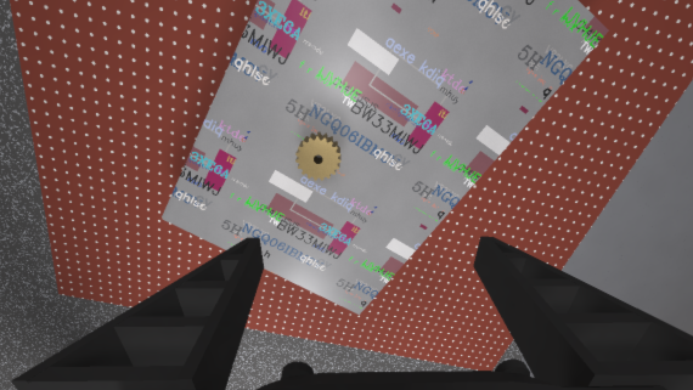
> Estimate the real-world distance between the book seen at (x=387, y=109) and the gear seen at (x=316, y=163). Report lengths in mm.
around 53 mm
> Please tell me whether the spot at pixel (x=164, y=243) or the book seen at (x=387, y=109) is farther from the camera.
the spot at pixel (x=164, y=243)
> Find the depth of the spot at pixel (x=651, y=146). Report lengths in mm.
around 929 mm
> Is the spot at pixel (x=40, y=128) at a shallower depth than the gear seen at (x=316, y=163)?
no
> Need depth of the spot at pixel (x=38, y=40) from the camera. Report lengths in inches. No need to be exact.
around 7 in
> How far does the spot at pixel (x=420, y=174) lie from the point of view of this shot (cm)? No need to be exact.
around 20 cm
